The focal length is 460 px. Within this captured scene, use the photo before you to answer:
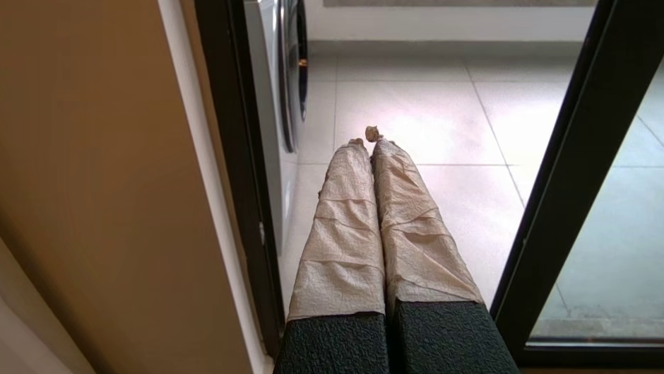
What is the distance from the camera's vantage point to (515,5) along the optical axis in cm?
200.4

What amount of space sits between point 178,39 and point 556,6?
6.558 ft

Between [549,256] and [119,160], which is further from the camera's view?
[549,256]

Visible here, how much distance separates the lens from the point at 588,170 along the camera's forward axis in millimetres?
633

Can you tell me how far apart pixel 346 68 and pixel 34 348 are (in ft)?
5.38

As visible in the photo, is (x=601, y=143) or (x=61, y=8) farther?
(x=601, y=143)

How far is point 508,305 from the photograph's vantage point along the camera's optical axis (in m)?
0.84

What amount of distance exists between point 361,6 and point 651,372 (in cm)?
172.5

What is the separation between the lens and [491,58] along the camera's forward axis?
2.06 m

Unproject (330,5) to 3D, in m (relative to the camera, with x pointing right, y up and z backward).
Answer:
(-0.004, 0.829, -2.086)

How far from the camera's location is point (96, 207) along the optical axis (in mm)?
609

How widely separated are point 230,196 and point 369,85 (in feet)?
4.47

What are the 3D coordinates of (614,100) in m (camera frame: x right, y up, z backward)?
(0.347, 0.107, -0.560)

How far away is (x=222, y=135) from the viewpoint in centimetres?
62.3

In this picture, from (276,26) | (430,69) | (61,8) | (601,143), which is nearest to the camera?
(61,8)

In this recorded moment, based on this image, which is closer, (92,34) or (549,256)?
(92,34)

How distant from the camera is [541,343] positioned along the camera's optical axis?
3.151ft

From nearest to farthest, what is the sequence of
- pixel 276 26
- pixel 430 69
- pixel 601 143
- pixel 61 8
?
pixel 61 8 < pixel 601 143 < pixel 276 26 < pixel 430 69

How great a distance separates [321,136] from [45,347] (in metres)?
1.17

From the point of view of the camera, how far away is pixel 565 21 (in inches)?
79.60

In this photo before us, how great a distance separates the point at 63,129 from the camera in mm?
529

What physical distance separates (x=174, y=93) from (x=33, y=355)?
0.48 metres

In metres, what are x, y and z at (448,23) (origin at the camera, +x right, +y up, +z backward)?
(0.531, 0.744, -2.084)
